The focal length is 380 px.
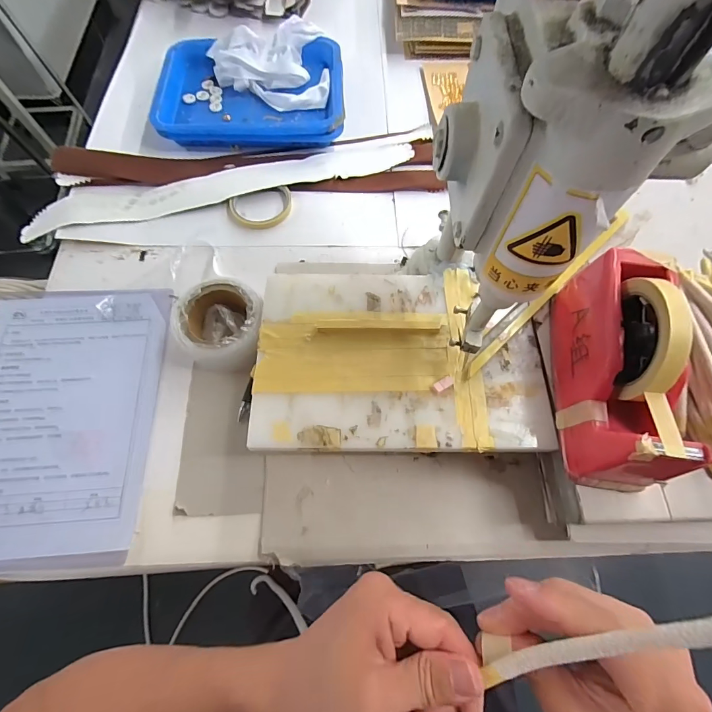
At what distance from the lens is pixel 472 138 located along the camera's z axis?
0.703ft

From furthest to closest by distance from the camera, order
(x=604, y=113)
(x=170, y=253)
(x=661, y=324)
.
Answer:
(x=170, y=253), (x=661, y=324), (x=604, y=113)

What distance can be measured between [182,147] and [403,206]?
0.356 metres

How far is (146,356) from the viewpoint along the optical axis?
454 mm

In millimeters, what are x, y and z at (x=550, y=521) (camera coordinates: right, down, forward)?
(200, 170, 390)

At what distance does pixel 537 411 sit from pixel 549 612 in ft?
0.713

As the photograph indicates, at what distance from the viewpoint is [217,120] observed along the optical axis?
585 millimetres

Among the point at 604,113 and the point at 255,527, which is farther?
the point at 255,527

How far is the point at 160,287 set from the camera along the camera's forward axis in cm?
50.0

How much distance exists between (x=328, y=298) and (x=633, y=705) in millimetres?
375

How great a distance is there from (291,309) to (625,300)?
1.045 feet

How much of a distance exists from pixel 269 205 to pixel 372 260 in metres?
0.173

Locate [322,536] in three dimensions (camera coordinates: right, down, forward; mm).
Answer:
(-35, 184, 387)

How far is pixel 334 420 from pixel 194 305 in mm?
218

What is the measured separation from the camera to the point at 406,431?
369 millimetres

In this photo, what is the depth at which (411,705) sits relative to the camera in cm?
19.4

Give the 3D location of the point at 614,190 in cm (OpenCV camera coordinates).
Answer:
(12.1, -7.7, 17.8)

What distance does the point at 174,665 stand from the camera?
240 mm

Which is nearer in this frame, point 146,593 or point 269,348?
point 269,348

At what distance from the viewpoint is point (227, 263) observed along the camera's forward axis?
0.509m

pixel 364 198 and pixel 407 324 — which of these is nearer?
pixel 407 324

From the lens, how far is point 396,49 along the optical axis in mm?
667

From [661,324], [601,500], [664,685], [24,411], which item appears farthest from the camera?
[24,411]
